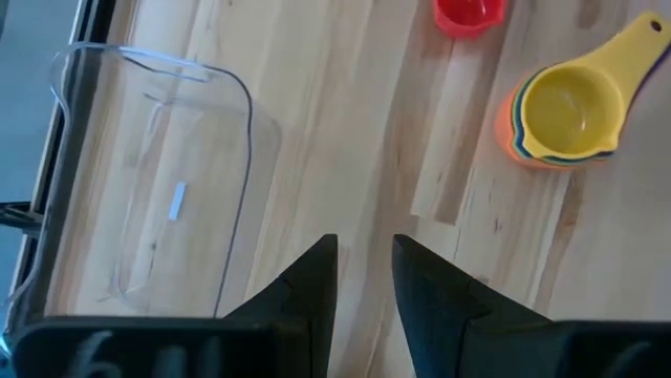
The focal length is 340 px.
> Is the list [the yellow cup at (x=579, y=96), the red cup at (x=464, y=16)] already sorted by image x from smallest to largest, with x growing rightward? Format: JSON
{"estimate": "no"}
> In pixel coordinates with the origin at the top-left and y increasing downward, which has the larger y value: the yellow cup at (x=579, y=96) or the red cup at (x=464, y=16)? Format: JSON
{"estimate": "the yellow cup"}
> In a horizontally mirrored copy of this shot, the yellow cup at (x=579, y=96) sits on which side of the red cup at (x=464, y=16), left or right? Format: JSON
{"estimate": "left"}
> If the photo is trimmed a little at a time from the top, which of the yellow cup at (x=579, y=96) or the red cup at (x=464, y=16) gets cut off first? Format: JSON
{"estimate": "the red cup"}
